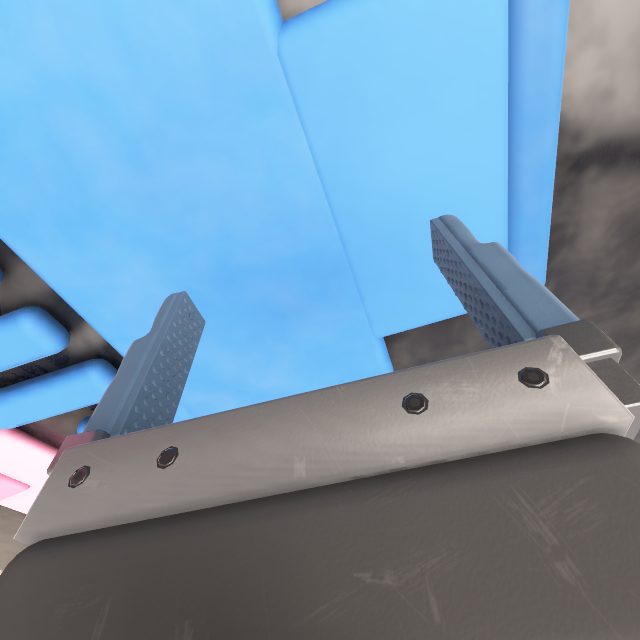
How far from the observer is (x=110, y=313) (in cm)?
25.9

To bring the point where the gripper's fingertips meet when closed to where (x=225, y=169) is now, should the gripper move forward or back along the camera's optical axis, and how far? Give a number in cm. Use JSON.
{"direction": "forward", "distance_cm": 4.5}

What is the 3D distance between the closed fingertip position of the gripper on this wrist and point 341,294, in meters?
0.107

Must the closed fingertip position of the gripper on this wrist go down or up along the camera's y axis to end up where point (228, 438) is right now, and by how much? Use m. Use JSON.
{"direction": "down", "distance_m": 0.044}

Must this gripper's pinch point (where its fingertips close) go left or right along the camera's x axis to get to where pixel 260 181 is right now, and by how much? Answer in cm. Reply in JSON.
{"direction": "left", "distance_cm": 3.0}

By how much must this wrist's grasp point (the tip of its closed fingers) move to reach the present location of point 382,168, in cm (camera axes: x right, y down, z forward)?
(4.3, -7.0, 4.8)

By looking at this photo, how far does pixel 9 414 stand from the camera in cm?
32.3

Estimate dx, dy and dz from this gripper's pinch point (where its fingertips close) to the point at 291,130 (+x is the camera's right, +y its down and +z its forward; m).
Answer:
(-0.010, -0.084, 0.034)

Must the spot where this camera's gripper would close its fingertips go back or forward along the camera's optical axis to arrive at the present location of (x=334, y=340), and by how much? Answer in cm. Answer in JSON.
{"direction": "forward", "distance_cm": 13.4}

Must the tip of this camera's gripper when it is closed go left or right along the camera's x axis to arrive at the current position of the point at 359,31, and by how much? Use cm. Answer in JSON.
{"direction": "right", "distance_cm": 2.4}

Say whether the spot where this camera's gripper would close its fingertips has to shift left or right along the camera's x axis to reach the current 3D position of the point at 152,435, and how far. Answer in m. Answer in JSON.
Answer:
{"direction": "left", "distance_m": 0.031}

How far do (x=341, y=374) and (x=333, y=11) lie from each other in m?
0.250

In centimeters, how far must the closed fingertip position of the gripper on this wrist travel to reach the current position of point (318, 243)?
8.3

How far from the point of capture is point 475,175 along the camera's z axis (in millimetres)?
207

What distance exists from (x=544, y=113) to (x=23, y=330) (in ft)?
1.243

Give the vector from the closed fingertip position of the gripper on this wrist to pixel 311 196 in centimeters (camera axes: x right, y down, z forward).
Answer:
(0.0, -5.6, 5.7)

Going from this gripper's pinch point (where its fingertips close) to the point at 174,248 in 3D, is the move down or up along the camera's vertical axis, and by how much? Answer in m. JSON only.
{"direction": "up", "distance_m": 0.028}

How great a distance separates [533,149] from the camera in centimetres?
19.5

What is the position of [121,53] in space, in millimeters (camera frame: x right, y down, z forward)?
(-96, -128, 163)

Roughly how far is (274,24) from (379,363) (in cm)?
24.4
